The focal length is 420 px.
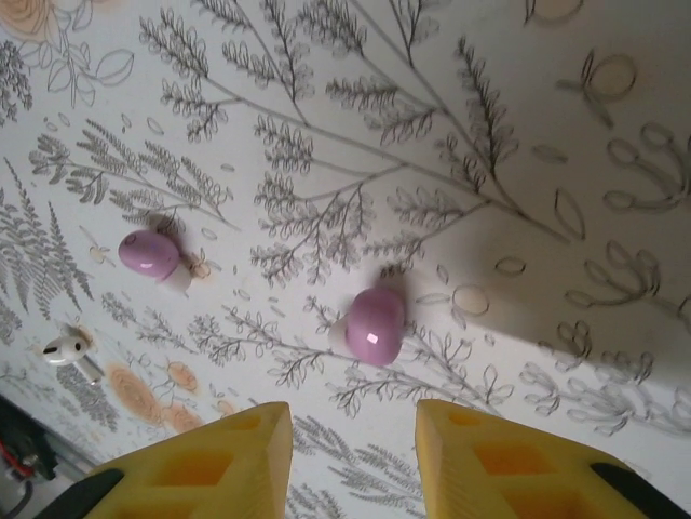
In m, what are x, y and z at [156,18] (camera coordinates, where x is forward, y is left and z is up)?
(0.112, 0.052, 0.065)

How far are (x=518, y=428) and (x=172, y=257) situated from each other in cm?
12.0

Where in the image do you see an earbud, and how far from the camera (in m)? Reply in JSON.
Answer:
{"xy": [67, 349], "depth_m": 0.221}

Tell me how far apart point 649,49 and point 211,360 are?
0.169 metres

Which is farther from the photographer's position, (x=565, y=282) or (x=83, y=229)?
(x=83, y=229)

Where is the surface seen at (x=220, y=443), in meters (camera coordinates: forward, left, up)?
(0.072, 0.022, -0.031)

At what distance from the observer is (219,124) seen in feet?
0.387

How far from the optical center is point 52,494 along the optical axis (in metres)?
0.410

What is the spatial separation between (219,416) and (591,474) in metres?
0.168

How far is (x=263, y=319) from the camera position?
146mm

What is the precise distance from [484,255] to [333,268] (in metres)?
0.043

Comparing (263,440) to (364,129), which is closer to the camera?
(263,440)

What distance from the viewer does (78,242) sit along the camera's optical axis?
0.605ft

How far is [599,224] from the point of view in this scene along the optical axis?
0.083 meters

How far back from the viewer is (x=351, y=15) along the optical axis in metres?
0.088

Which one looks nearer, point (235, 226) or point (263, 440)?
point (263, 440)

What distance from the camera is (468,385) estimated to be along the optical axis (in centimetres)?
11.7

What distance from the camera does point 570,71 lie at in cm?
7.5
